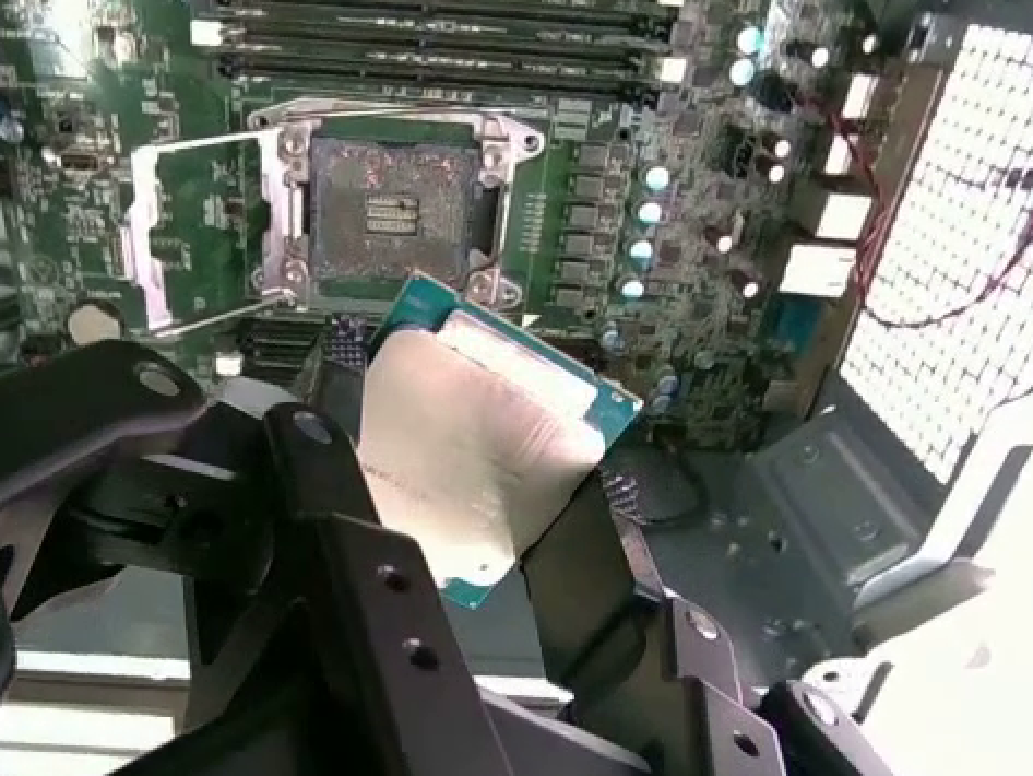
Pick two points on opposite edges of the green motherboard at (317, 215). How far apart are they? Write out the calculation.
True span ≈ 28.4 cm
Endpoints: (7, 215), (785, 215)
Span in pixels = 785 − 7 = 778 px
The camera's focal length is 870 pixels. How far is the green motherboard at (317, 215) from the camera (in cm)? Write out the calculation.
Depth = focal length × true span ÷ span in pixels = 870 × 28.4 ÷ 778 = 31.8 cm
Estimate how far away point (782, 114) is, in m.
0.29
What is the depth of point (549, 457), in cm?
14.8
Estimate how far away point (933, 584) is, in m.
0.24
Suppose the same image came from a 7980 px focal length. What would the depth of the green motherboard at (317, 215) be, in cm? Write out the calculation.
Depth = focal length × true span ÷ span in pixels = 7980 × 28.4 ÷ 778 = 291.3 cm
